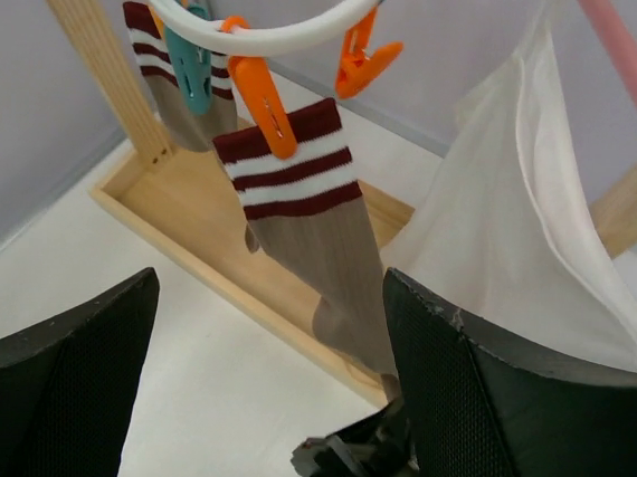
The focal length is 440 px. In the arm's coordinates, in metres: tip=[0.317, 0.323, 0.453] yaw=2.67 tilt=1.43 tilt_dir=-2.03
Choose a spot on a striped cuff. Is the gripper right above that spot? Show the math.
Striped cuff: at (303, 184)
Going straight down, the gripper lands at: (307, 427)
Error right in the picture ≈ 0.013 m
Error up in the picture ≈ 0.076 m
Picture right, in the arm's axes = (cos(yaw), sin(yaw)) = (cos(2.67), sin(2.67)) = (-0.891, 0.454)
Picture up, in the arm's axes = (-sin(yaw), cos(yaw)) = (-0.454, -0.891)
Move = error right × picture right + error up × picture up = 0.013 × (-0.891, 0.454) + 0.076 × (-0.454, -0.891) = (-0.046, -0.062) m
Target = tip + move = (0.317, 0.323) + (-0.046, -0.062) = (0.271, 0.261) m
Distance to move = √((-0.046)² + (-0.062)²) = 0.077 m
Lined up (within 0.02 m)? 0.077 ≥ 0.02, so no
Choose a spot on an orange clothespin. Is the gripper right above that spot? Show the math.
Orange clothespin: at (358, 72)
Going straight down, the gripper lands at: (307, 427)
Error right in the picture ≈ 0.045 m
Error up in the picture ≈ 0.126 m
Picture right, in the arm's axes = (cos(yaw), sin(yaw)) = (cos(2.67), sin(2.67)) = (-0.891, 0.454)
Picture up, in the arm's axes = (-sin(yaw), cos(yaw)) = (-0.454, -0.891)
Move = error right × picture right + error up × picture up = 0.045 × (-0.891, 0.454) + 0.126 × (-0.454, -0.891) = (-0.097, -0.092) m
Target = tip + move = (0.317, 0.323) + (-0.097, -0.092) = (0.220, 0.231) m
Distance to move = √((-0.097)² + (-0.092)²) = 0.134 m
Lined up (within 0.02 m)? 0.134 ≥ 0.02, so no
